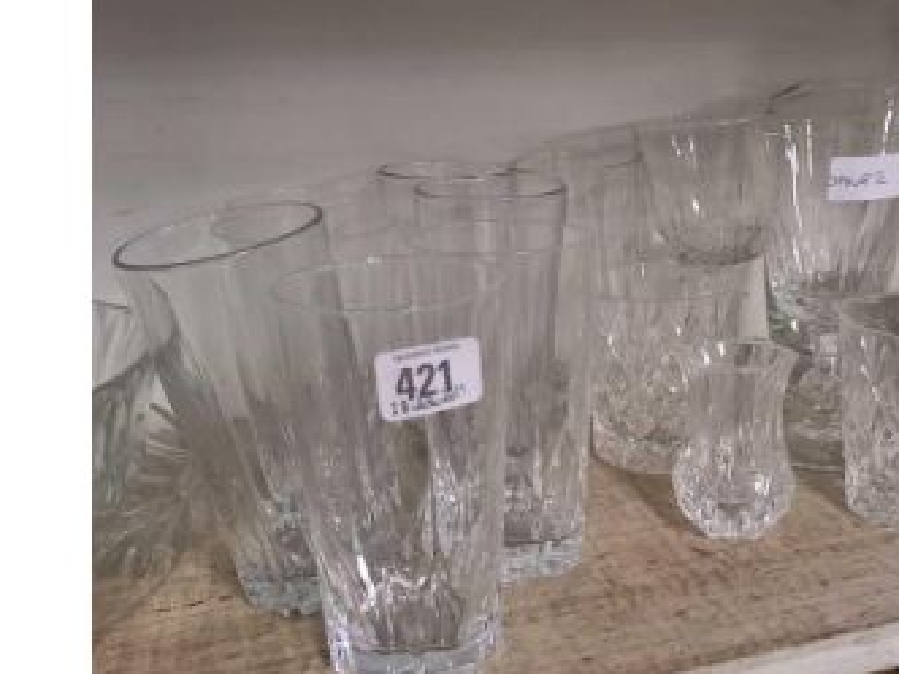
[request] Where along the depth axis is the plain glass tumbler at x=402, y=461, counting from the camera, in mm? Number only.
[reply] 523
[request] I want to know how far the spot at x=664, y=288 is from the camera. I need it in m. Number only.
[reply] 0.644
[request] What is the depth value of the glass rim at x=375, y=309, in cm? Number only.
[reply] 50.2
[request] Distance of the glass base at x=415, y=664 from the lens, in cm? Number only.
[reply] 51.4
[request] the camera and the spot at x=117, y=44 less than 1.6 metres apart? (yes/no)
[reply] yes
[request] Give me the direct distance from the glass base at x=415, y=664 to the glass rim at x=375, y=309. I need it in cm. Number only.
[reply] 11.7
